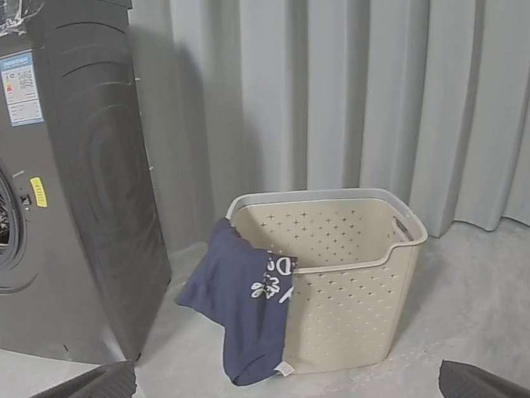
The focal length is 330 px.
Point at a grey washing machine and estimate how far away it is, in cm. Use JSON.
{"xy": [11, 182], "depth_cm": 49.9}
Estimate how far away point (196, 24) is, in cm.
85.6
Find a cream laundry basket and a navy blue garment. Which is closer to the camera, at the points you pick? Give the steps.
Cream laundry basket: pixel (355, 242), depth ≈ 82.9 cm
Navy blue garment: pixel (238, 286), depth ≈ 53.2 cm
Depths: 53.2 < 82.9
Closer: navy blue garment
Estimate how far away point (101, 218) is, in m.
0.612
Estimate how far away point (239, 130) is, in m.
1.063
